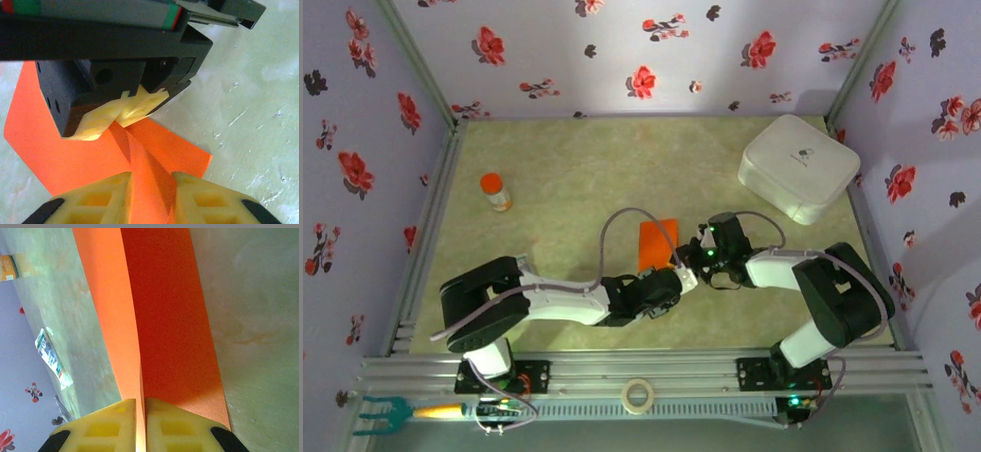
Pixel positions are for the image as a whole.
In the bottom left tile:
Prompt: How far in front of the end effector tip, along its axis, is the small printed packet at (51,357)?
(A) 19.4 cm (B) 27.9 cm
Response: (B) 27.9 cm

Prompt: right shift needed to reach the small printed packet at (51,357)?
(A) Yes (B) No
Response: (B) No

